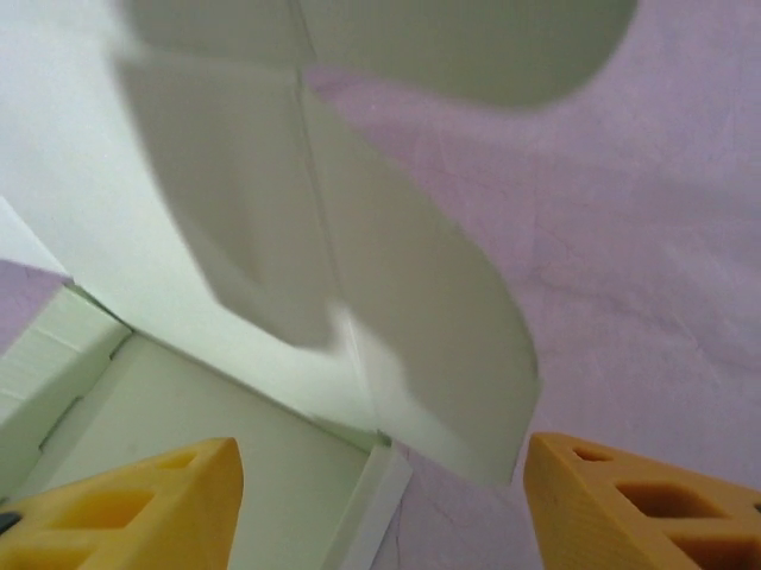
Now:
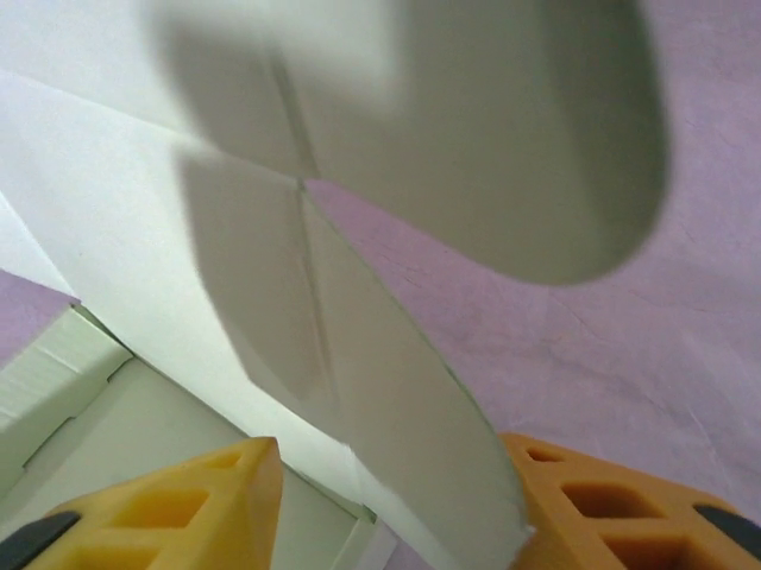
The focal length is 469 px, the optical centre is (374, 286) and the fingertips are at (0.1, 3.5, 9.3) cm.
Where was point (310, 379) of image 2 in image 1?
[318, 288]
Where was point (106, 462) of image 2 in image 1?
[120, 435]
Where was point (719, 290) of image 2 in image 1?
[697, 202]
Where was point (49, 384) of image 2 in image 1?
[52, 364]
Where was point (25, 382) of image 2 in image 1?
[29, 364]
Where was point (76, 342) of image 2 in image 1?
[74, 321]
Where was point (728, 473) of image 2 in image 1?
[715, 369]
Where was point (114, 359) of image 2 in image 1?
[114, 336]
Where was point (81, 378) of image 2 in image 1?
[83, 356]
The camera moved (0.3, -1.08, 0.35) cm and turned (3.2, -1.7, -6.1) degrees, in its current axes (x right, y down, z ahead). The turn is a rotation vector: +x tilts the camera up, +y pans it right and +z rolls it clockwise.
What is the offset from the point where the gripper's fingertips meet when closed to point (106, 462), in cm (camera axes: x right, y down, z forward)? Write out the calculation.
Match in image 1: (120, 435)
Lens distortion: small
Corrected for the turn = (120, 435) rotated by (-3.2, 1.7, 6.1) degrees = (118, 434)
Parallax in y = 434 - 462 = -28 px
Pixels from centre = 434 - 286 = 148 px
Depth = (focal length * move down - pixels from centre * move ahead) / parallax = (469 * (-1.08) - 148 * 0.35) / (-28) = (-506.52 - 51.8) / (-28) = -558.32 / (-28) = 19.9 cm
Right of the camera ~ -11.5 cm
Down from the camera ~ 7.6 cm
Offset = (right, down, depth) - fingertips = (-11.5, 7.6, 19.9) - (0.1, 3.5, 9.3) = (-11.6, 4.1, 10.6) cm
Between the fingers? no
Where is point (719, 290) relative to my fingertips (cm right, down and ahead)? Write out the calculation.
Match in image 1: (697, 202)
Lens distortion: small
Corrected for the turn = (697, 202) rotated by (-3.2, 1.7, 6.1) degrees = (722, 263)
Parallax in y = 263 - 290 = -27 px
Pixels from centre = 263 - 286 = -23 px
Depth = (focal length * move down - pixels from centre * move ahead) / parallax = (469 * (-1.08) - (-23) * 0.35) / (-27) = (-506.52 - (-8.05)) / (-27) = -498.47 / (-27) = 18.5 cm
Right of the camera ~ 13.8 cm
Down from the camera ~ 0.1 cm
Offset = (right, down, depth) - fingertips = (13.8, 0.1, 18.5) - (0.1, 3.5, 9.3) = (13.7, -3.4, 9.2) cm
Between the fingers? no
